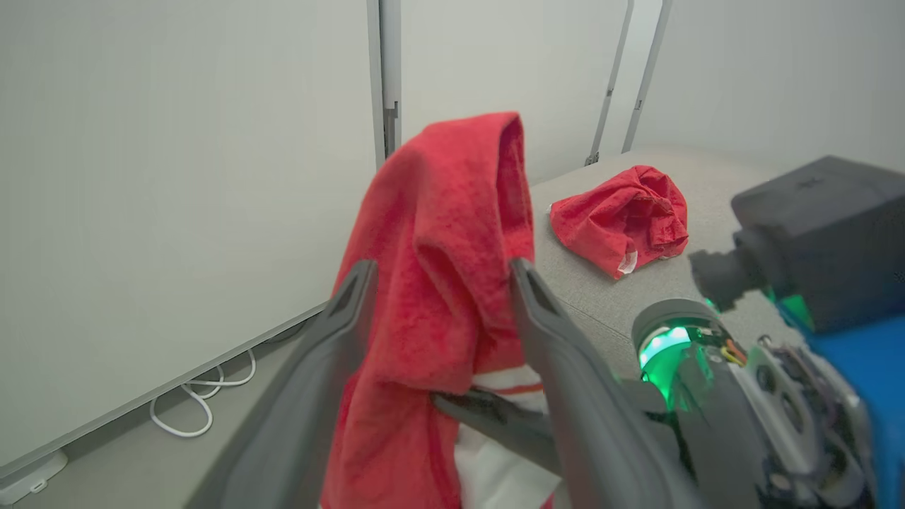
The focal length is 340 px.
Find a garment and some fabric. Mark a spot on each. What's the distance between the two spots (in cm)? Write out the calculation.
Garment: pixel (620, 223), depth ≈ 46.2 cm
Fabric: pixel (444, 225), depth ≈ 10.1 cm
Difference in the image plane ≈ 23.1 cm
Depth difference = 46.2 - 10.1 = 36.1 cm
Straight-line distance = sqrt(difference in the image plane^2 + depth difference^2) = sqrt(23.1^2 + 36.1^2) = 42.9 cm
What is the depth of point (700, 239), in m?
0.53
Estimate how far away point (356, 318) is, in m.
0.08
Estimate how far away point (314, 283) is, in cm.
76.2
